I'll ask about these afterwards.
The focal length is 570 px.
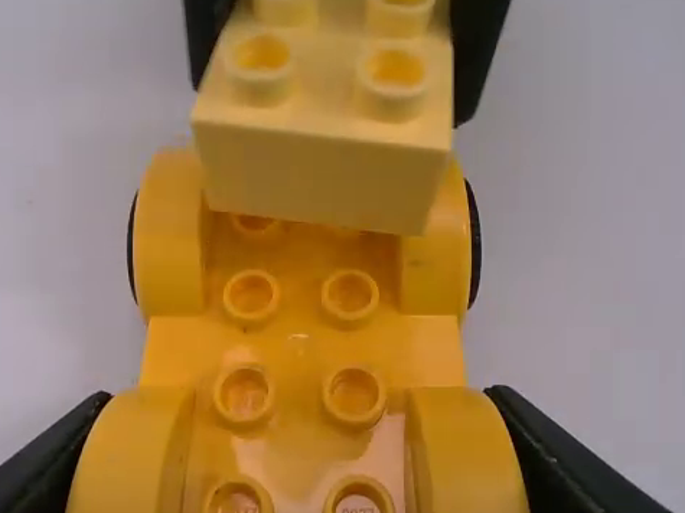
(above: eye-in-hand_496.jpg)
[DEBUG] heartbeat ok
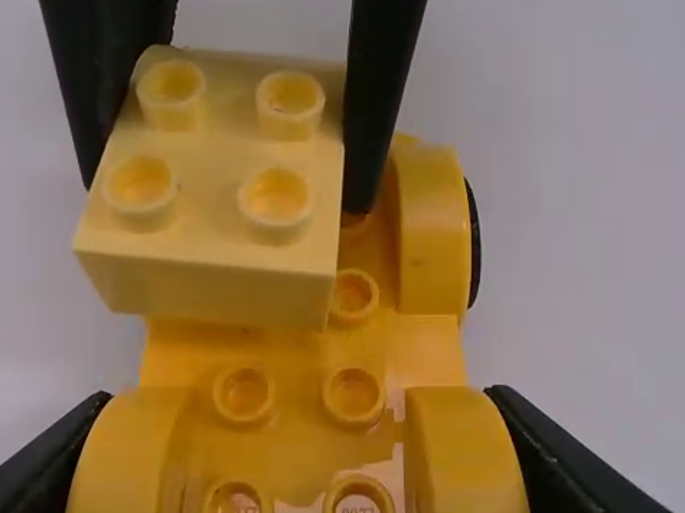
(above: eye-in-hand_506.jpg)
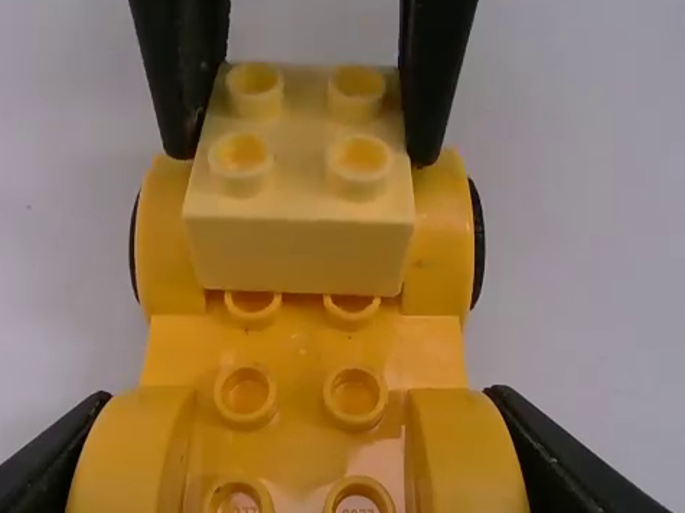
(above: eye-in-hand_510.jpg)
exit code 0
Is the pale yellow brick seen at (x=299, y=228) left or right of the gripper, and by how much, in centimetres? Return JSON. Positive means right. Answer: {"right_cm": -0.1}
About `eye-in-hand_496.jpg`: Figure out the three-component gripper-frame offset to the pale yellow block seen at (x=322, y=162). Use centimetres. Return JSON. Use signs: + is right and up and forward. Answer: {"right_cm": 0.2, "up_cm": 4.7, "forward_cm": -0.2}
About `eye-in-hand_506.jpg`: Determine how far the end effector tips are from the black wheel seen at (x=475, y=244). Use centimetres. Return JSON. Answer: {"answer_cm": 4.2}
